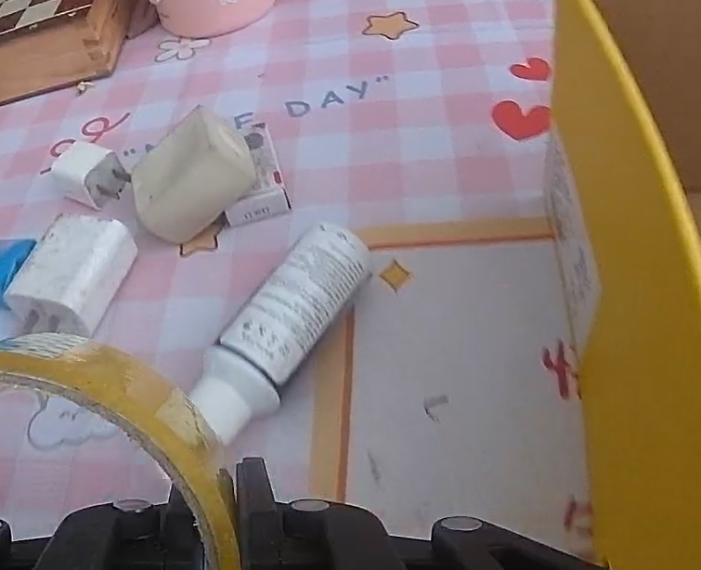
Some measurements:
[request] How far apart are point (469, 125) and point (626, 285) in real space, point to point in millimetres? Roughly is fine.
[reply] 185 mm
[request] Is point (469, 125) set back farther from the camera than point (386, 377)? Return a boolean.
[reply] True
[request] What distance is point (150, 83) from the camera at in millimetres? Roughly is fine.
[reply] 419 mm
[request] Distance of point (603, 47) from the lens in millimetres? Roughly is fine.
[reply] 187 mm
[request] What's the as-the-crow-flies distance from point (603, 47) to point (310, 564) in millimetres? Roughly is fine.
[reply] 166 mm
[request] Depth reading at point (310, 564) in millimetres? Roughly is fine.
[reply] 89 mm
